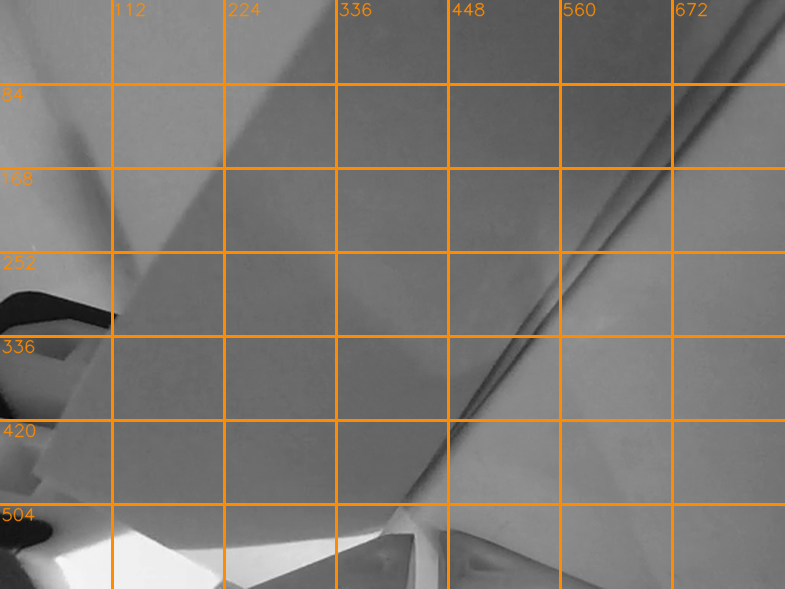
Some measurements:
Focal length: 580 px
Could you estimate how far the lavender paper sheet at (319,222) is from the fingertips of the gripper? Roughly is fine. 0.06 meters
